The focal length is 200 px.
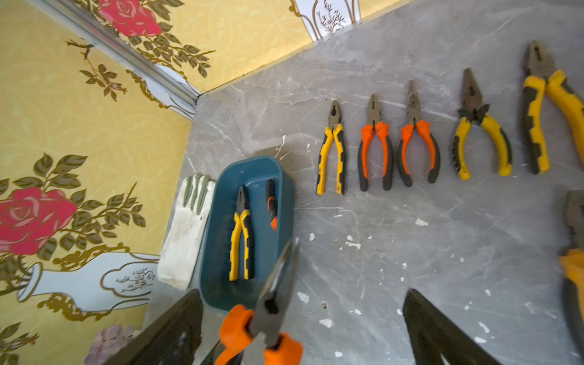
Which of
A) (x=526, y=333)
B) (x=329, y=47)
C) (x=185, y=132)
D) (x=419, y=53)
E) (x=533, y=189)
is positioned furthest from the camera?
(x=185, y=132)

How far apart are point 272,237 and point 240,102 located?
0.382 metres

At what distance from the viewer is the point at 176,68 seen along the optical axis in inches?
25.41

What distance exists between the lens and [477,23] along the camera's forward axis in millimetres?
334

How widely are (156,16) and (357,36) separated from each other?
0.498 metres

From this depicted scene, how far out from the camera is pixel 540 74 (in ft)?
0.843

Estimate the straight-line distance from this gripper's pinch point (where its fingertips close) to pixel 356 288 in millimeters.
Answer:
238

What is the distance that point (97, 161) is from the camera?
0.512 meters

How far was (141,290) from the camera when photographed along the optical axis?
0.558 m

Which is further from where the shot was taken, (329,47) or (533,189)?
(329,47)

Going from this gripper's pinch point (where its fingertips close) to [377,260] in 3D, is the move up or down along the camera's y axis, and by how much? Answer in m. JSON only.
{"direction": "down", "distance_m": 0.052}

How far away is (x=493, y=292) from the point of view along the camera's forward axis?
0.231 meters

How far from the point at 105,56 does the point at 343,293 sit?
31.26 inches

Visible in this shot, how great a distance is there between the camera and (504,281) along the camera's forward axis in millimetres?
229

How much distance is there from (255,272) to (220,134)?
372 mm

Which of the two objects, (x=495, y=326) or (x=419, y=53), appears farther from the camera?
(x=419, y=53)

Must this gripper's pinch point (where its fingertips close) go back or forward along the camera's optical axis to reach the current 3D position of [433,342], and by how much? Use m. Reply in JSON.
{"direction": "back", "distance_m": 0.022}

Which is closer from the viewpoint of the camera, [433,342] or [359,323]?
[433,342]

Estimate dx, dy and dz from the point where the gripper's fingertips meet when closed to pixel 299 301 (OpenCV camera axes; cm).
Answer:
(0.1, 12.7, 23.6)

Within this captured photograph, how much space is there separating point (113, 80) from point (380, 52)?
2.255ft

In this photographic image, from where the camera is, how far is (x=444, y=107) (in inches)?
12.36

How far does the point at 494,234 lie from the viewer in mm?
245

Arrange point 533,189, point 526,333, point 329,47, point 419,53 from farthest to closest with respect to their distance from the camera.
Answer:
point 329,47
point 419,53
point 533,189
point 526,333

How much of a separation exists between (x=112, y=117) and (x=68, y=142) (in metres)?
0.110

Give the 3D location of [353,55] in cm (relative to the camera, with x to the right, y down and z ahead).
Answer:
(11.9, -25.4, 43.8)

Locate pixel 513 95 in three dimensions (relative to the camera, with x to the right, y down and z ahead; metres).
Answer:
(0.291, -0.112, 0.277)

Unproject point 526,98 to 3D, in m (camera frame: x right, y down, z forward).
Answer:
(0.293, -0.102, 0.263)
